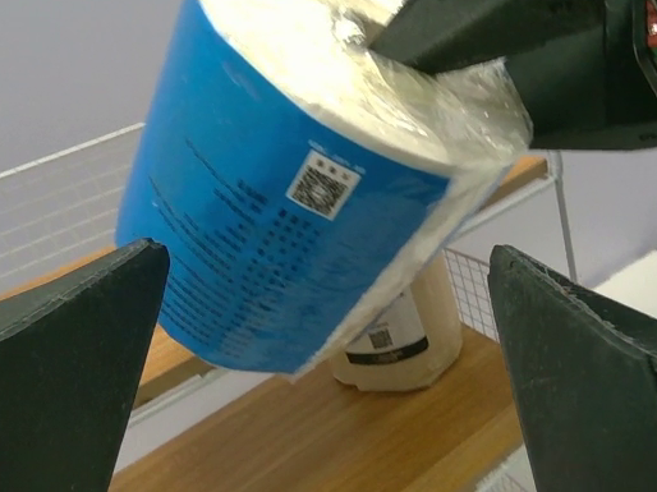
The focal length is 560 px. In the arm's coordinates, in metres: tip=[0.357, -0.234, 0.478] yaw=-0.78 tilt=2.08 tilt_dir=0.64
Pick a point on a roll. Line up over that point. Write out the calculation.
Roll: pixel (321, 156)
Spot straight below the gripper: (324, 254)
Offset right in the picture ~ 0.008 m
Offset up in the picture ~ -0.009 m (measured parallel to the ground, though from here the point appears above the landing spot)
Picture right, in the arm's axes = (cos(yaw), sin(yaw)) = (cos(-0.78), sin(-0.78)) = (0.711, -0.703)
Picture up, in the arm's axes = (-sin(yaw), cos(yaw)) = (0.703, 0.711)
Move = offset right * picture right + offset up * picture up = 0.008 * (0.711, -0.703) + (-0.009) * (0.703, 0.711) = (-0.001, -0.012) m
Target = tip + move = (0.357, -0.234) + (-0.001, -0.012) = (0.356, -0.246) m
Length of the move = sqrt((-0.001)**2 + (-0.012)**2) = 0.012 m
Lined up before moving (within 0.02 m)? 0.012 < 0.02, so yes
